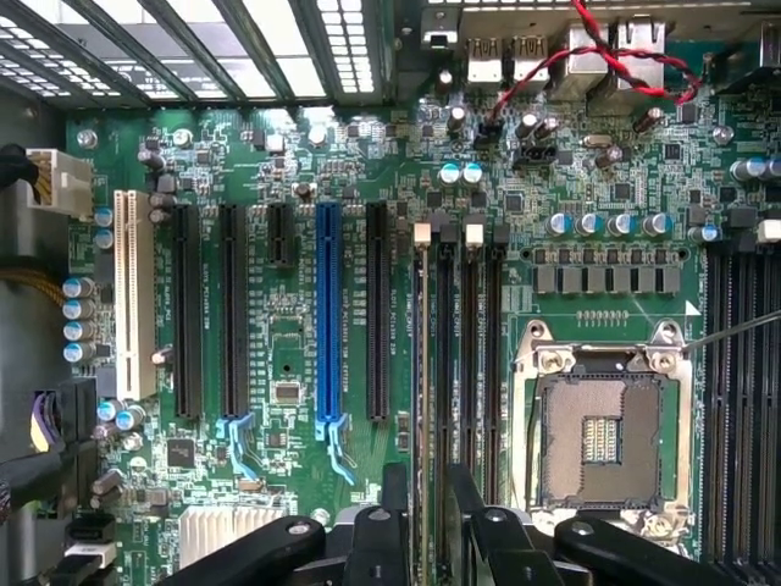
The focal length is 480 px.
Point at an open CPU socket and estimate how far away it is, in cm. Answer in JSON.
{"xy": [605, 438], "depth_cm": 20.5}
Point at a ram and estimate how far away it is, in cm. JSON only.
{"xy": [424, 366], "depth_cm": 20.6}
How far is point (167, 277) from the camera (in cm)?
20.8
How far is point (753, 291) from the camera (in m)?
0.200
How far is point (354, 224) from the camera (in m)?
0.206
